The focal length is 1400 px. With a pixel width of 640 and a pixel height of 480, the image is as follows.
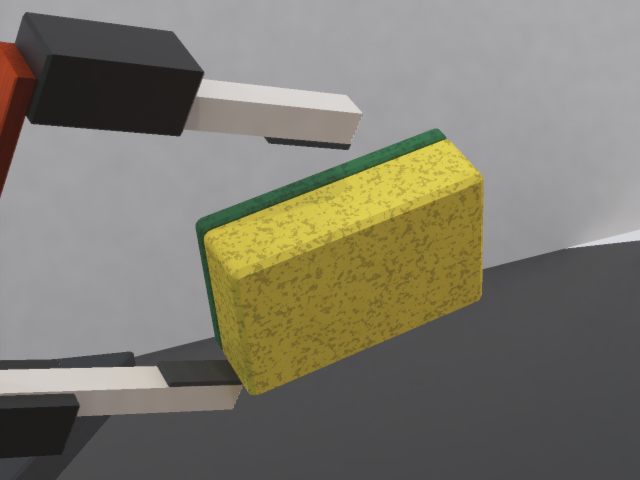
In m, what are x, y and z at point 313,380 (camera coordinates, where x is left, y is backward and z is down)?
(0.017, -3.624, 0.364)

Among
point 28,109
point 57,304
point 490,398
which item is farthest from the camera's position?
point 57,304

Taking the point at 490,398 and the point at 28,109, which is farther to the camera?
the point at 490,398

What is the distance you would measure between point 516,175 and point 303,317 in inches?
157.59

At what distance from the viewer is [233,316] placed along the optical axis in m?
0.448

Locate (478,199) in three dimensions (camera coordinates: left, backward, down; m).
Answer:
(-0.052, -0.461, -0.013)

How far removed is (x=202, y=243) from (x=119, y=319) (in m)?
3.660

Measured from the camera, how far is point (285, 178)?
13.640 feet

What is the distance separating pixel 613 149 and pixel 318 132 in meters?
4.193

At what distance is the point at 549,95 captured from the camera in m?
4.395

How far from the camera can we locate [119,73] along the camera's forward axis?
369 millimetres

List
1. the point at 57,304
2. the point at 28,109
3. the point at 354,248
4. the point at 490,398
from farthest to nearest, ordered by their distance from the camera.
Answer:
1. the point at 57,304
2. the point at 490,398
3. the point at 354,248
4. the point at 28,109

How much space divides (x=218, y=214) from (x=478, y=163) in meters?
3.945

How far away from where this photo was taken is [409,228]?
0.454 meters

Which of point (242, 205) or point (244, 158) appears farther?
point (244, 158)

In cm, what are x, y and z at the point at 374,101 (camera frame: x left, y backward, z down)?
(-16.4, -420.9, -41.7)

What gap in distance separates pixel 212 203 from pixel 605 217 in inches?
51.74

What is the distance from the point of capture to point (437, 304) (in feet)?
1.590

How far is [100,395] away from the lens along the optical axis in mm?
449

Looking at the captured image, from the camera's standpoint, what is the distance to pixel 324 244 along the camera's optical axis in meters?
0.440

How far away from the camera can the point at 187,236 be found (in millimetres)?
4089

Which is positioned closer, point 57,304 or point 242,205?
point 242,205
